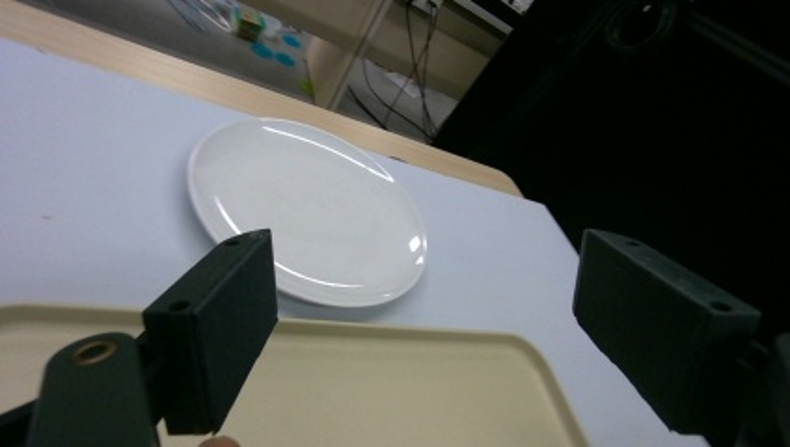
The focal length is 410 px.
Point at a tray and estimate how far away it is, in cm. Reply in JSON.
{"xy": [354, 384], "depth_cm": 25.4}
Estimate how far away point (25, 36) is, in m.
0.376
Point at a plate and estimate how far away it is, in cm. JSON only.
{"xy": [280, 177], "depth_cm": 34.5}
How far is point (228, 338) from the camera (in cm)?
7.1
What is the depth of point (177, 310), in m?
0.064
